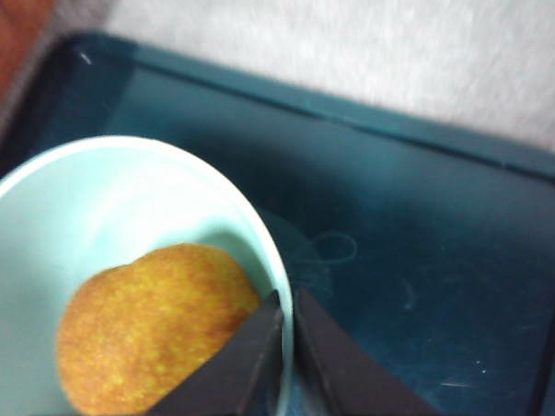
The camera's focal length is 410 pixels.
(1) Say which is more distant from the camera: point (x=26, y=260) or the orange-brown fruit located at (x=155, y=329).
Solution: Point (x=26, y=260)
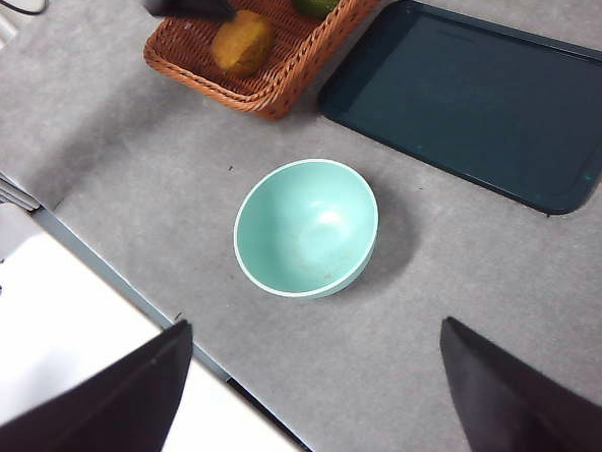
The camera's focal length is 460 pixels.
(2) Say which is more distant from the camera: point (x=578, y=397) or the dark rectangular plate located at (x=481, y=103).
Solution: The dark rectangular plate located at (x=481, y=103)
